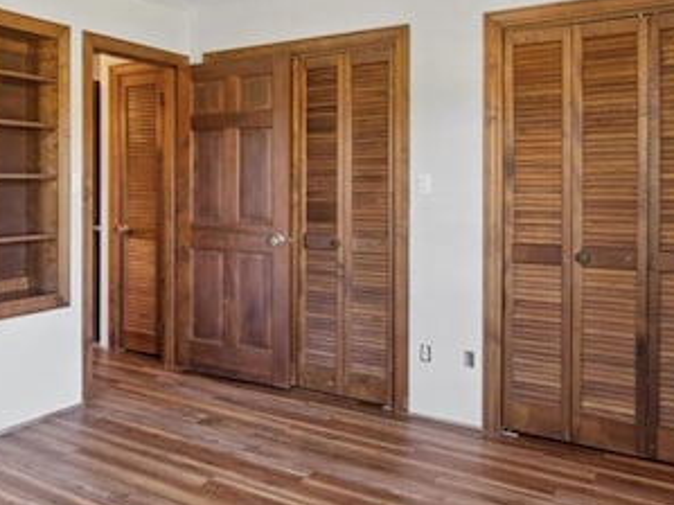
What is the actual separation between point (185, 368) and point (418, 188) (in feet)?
6.65

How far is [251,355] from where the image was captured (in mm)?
4484

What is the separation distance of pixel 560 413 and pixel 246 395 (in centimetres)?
170

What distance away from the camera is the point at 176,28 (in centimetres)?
447

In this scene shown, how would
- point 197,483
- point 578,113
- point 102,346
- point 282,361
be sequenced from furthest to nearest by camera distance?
point 102,346
point 282,361
point 578,113
point 197,483

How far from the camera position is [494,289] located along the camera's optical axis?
150 inches

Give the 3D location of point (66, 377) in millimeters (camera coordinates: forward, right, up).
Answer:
(3793, -1546, -720)

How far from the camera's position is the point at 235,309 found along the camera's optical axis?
14.8 ft

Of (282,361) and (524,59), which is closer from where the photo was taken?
(524,59)

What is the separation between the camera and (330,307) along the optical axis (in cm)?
429

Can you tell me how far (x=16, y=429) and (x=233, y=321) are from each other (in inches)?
60.6

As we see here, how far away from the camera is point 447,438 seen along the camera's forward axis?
379 centimetres

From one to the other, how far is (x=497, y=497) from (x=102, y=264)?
131 inches

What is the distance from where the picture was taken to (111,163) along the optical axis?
5.01m

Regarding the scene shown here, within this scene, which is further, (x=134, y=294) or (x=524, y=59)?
(x=134, y=294)

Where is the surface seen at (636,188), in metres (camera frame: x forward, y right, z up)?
(3.54, 1.36, 0.32)

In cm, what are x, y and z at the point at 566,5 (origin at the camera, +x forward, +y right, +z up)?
(356, 110, 122)

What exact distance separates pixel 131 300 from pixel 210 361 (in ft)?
3.03

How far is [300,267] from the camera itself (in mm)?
4329

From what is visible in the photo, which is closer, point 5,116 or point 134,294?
point 5,116

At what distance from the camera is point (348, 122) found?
4.11m

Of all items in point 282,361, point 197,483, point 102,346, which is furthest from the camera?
point 102,346

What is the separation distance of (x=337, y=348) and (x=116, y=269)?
75.4 inches
